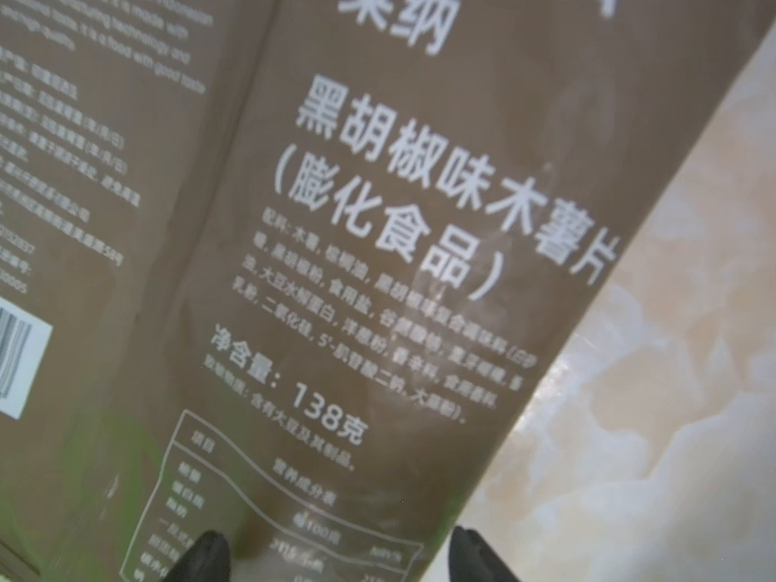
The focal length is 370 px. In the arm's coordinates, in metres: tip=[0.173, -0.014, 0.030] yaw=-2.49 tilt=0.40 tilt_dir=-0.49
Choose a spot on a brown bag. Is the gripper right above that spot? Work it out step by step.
Brown bag: at (297, 197)
Where the gripper would land: (342, 538)
Gap right in the image ≈ -0.009 m
Gap up in the image ≈ 0.077 m
Image right, in the arm's axes = (cos(yaw), sin(yaw)) = (cos(-2.49), sin(-2.49)) = (-0.795, -0.606)
Image up, in the arm's axes = (-sin(yaw), cos(yaw)) = (0.606, -0.795)
Move = gap right × image right + gap up × image up = -0.009 × (-0.795, -0.606) + 0.077 × (0.606, -0.795) = (0.054, -0.056) m
Goal = tip + move = (0.173, -0.014) + (0.054, -0.056) = (0.227, -0.070) m
Distance to move = √(0.054² + (-0.056)²) = 0.078 m
Lined up (within 0.02 m)? 0.078 ≥ 0.02, so no
